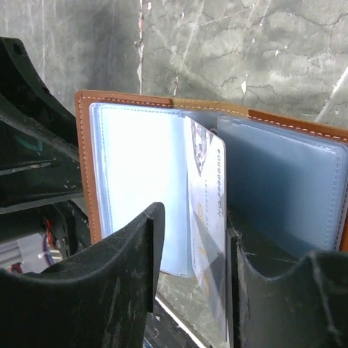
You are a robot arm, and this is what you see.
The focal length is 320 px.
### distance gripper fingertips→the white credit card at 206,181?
~0.030 m

